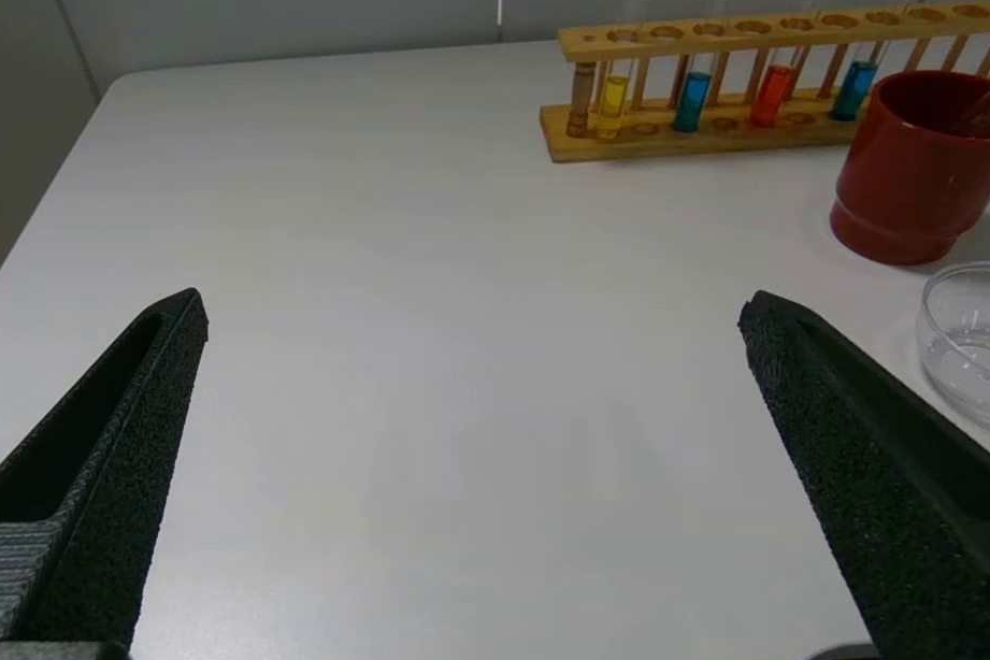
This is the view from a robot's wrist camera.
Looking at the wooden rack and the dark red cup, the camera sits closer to the dark red cup.
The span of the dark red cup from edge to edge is 3.1 inches.
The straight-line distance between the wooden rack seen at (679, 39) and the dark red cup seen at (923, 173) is 6.6 inches.
